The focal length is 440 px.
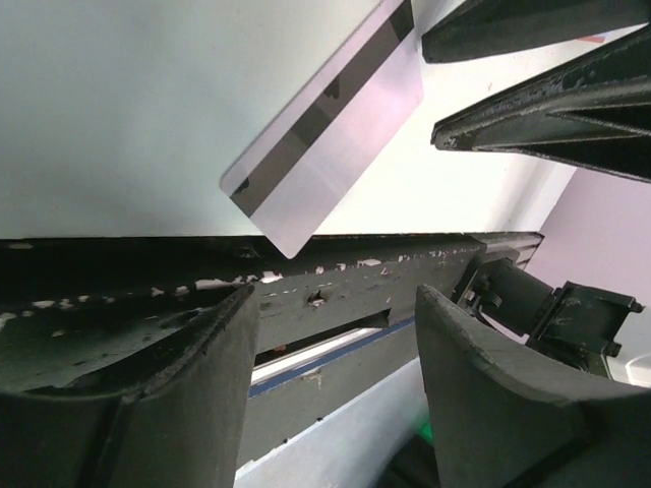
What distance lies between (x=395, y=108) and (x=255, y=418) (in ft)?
0.489

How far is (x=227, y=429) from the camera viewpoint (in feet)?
0.359

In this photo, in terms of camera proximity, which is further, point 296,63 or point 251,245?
point 251,245

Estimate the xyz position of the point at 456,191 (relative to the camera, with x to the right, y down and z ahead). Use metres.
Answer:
(0.081, -0.033, 0.269)

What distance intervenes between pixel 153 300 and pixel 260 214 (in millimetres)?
41

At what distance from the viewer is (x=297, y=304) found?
183 mm

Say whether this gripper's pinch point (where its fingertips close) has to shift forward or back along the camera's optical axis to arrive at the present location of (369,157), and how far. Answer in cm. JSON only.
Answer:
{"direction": "forward", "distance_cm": 2.1}

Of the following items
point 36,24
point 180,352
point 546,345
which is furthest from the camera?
point 546,345

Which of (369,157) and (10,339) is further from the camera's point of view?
(369,157)

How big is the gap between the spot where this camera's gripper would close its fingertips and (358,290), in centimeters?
7.9

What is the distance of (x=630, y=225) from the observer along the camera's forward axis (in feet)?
2.151

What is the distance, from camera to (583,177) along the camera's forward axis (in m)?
0.688

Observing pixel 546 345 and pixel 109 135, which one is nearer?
pixel 109 135

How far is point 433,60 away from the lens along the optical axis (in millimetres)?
156

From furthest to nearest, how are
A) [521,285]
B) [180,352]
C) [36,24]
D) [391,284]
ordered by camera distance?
1. [521,285]
2. [391,284]
3. [180,352]
4. [36,24]

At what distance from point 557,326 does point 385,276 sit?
251mm

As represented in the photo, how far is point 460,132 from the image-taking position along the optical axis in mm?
133

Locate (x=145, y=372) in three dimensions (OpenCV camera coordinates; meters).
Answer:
(-0.033, 0.023, 0.080)

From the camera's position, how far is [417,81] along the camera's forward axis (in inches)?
6.61

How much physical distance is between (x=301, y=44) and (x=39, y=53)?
0.062m

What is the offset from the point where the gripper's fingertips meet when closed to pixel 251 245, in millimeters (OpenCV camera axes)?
(-28, -18, 0)

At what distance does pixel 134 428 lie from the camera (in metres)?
0.061

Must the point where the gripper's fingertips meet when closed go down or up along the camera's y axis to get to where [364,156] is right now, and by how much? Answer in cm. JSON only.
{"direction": "up", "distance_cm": 5.2}

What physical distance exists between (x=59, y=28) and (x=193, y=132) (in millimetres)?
34

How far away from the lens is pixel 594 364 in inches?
14.82

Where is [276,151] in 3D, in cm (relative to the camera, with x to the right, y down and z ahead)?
(-1.4, -2.7, 12.8)

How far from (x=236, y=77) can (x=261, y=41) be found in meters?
0.011
